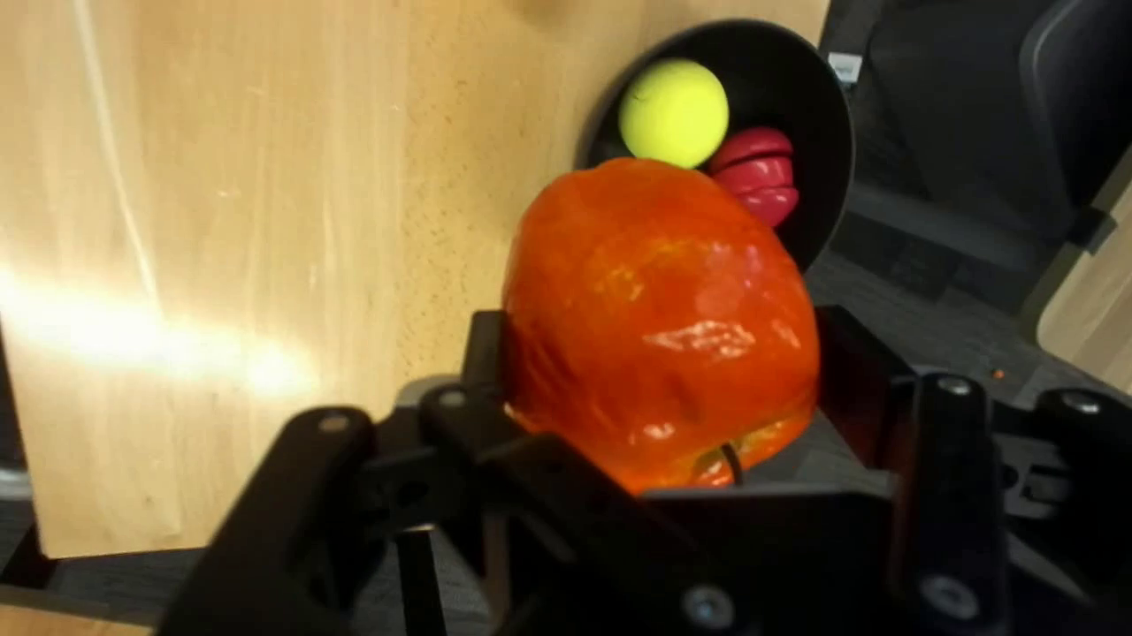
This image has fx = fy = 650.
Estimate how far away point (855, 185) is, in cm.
135.5
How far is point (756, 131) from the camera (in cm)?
38.6
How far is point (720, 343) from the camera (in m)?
0.133
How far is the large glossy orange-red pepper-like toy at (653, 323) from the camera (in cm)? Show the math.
True size ~ 6.7 cm
Endpoints: (510, 331), (814, 316)
Size in the image = sqrt((814 - 510)**2 + (331 - 316)**2) = 304 px
Depth = focal length * true size / size in the image = 650 * 6.7 / 304 = 14.3 cm
